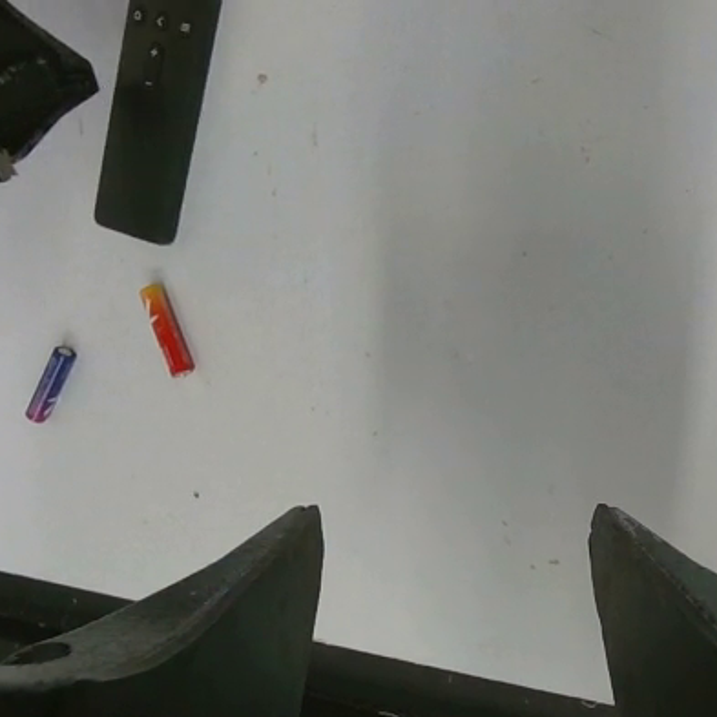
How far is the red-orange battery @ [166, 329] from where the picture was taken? 325 millimeters.
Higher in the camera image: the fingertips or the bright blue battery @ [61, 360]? The bright blue battery @ [61, 360].
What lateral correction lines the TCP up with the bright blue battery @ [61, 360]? Left: 197 millimeters.
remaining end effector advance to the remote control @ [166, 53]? 239 millimeters.
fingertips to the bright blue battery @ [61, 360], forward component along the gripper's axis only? 173 millimeters.
